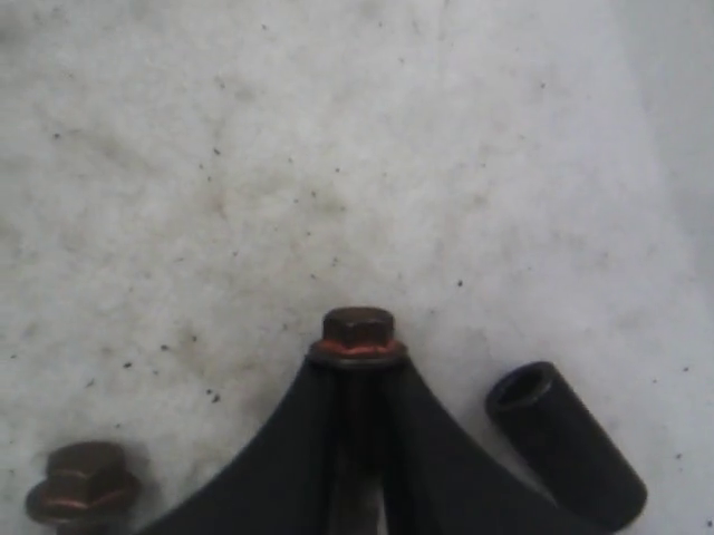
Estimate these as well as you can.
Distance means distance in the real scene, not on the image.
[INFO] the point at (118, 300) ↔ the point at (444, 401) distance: 7.5 cm
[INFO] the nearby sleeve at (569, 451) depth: 11.2 cm
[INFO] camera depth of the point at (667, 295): 13.2 cm
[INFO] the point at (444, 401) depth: 12.5 cm
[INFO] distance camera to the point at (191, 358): 11.9 cm
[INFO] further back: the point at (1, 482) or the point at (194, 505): The point at (1, 482)
